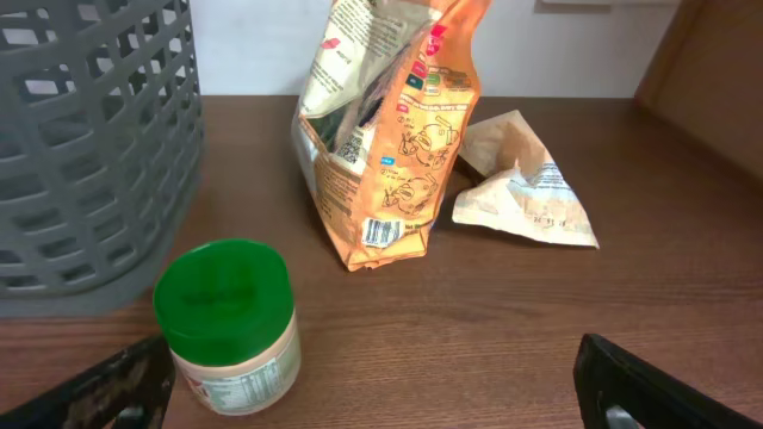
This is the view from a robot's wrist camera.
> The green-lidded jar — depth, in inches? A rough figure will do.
7 inches
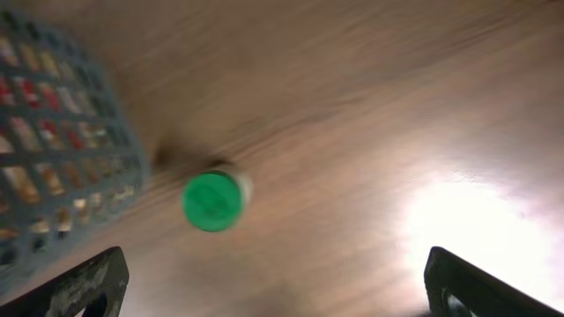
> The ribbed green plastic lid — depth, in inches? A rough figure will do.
12 inches
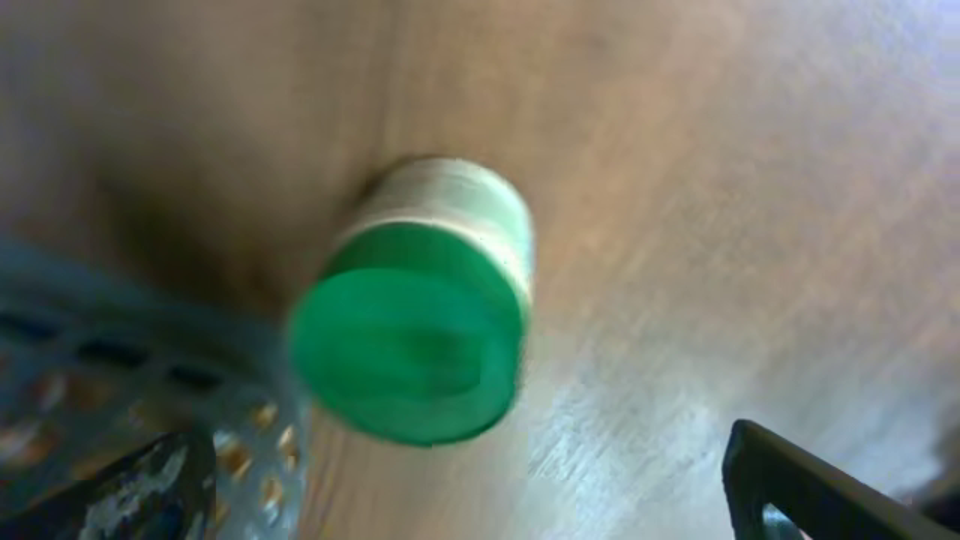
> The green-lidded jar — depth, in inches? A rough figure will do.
5 inches
